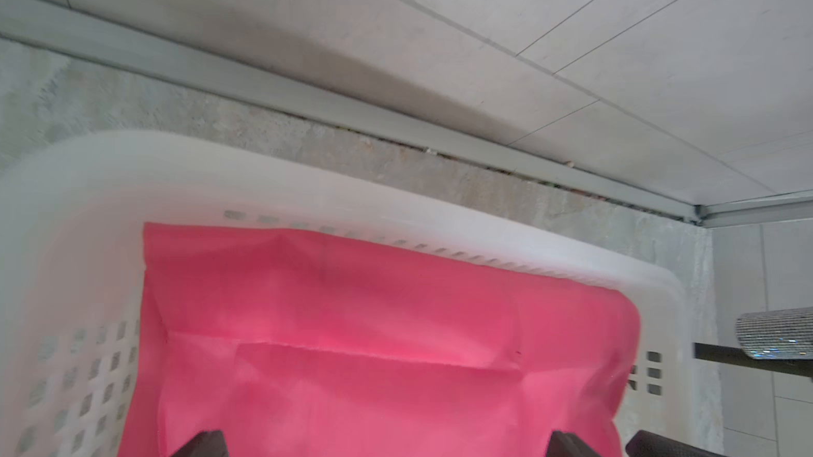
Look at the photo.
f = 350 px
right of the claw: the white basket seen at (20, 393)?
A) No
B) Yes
A
